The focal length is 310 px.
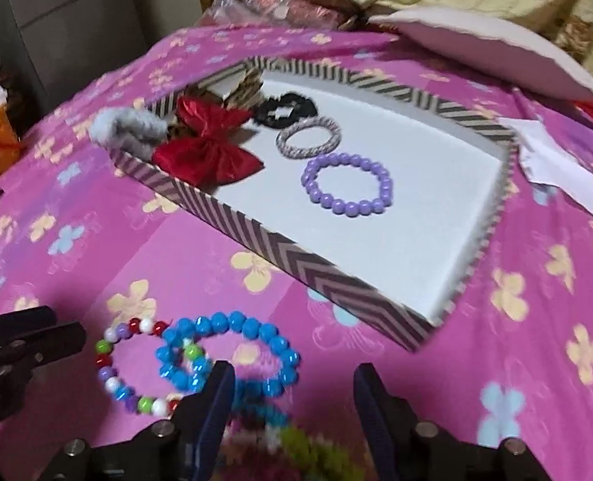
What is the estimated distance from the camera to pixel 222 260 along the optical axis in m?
0.192

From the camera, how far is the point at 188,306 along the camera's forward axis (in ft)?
0.565

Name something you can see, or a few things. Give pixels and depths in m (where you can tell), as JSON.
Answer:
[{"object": "blue bead bracelet", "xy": [229, 354]}, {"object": "silver ring-shaped band", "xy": [309, 139]}, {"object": "multicoloured bead bracelet", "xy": [122, 368]}, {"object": "red bow", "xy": [209, 146], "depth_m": 0.234}, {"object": "purple bead bracelet", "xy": [348, 182]}, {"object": "pale fluffy scrunchie", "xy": [128, 134], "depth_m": 0.228}]

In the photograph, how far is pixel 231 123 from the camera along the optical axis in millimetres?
255

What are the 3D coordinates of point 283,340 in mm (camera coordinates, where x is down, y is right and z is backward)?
(49, -6, -148)

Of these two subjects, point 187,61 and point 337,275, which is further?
point 187,61

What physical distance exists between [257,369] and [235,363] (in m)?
0.012

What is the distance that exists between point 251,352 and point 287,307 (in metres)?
0.032

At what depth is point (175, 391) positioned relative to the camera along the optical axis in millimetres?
139

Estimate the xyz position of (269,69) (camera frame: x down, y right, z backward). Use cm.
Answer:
(-22.8, -3.4, -36.2)

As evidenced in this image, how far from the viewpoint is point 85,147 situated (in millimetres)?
332

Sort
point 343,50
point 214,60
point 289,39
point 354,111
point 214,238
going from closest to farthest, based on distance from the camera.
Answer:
point 214,238 < point 354,111 < point 343,50 < point 214,60 < point 289,39

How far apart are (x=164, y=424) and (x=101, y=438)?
10.5 centimetres

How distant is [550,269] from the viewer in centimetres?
16.7

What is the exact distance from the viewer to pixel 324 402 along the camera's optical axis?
0.132 metres

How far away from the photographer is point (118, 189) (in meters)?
0.258

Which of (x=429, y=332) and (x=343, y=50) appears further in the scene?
(x=343, y=50)

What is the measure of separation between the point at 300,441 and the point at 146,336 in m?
0.108
